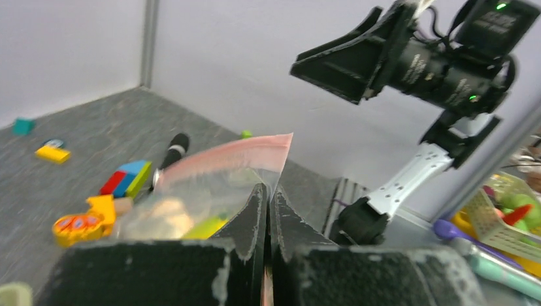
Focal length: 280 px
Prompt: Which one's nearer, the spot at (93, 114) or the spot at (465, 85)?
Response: the spot at (465, 85)

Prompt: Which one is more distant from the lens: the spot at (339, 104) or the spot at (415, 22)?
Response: the spot at (339, 104)

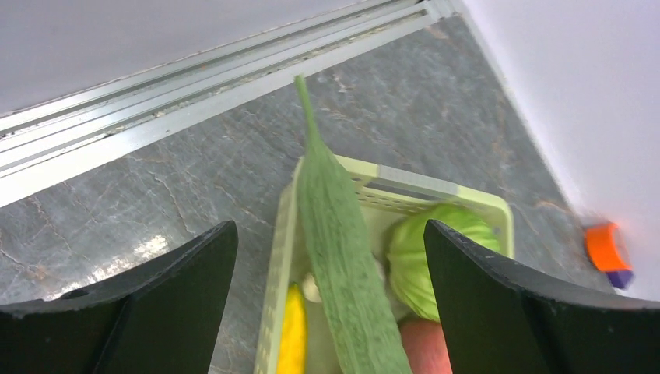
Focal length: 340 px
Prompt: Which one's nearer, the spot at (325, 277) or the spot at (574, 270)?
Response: the spot at (325, 277)

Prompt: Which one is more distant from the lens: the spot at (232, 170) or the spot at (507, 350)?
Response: the spot at (232, 170)

